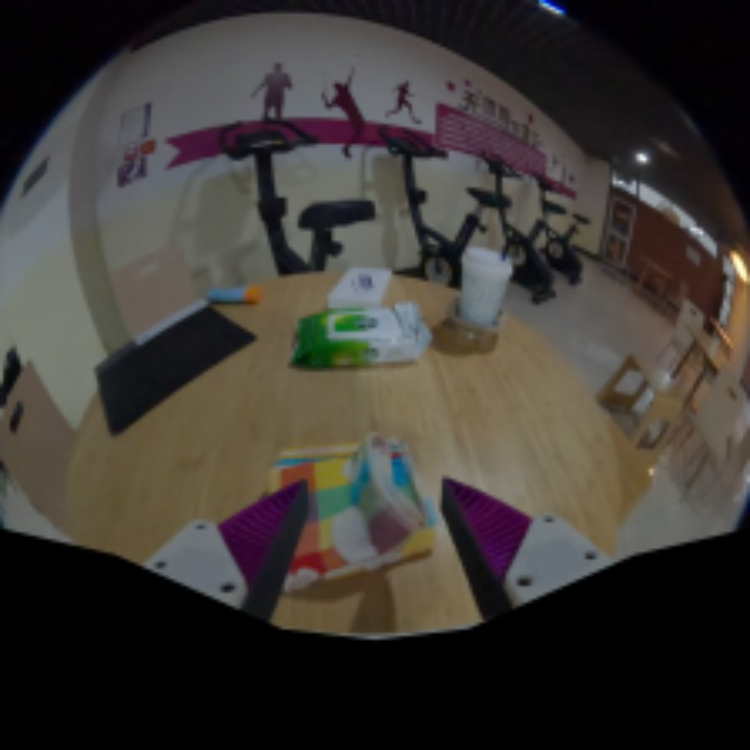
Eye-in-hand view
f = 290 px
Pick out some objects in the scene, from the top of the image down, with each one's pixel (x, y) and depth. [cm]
black exercise bike: [319, 219]; 91.5 cm
black exercise bike: [557, 249]; 351.5 cm
black exercise bike: [440, 262]; 195.5 cm
black exercise bike: [530, 269]; 269.4 cm
white plastic cup: [487, 276]; 43.4 cm
orange and blue tube: [242, 292]; 60.1 cm
green wet wipes pack: [386, 333]; 44.2 cm
black folder: [132, 383]; 37.9 cm

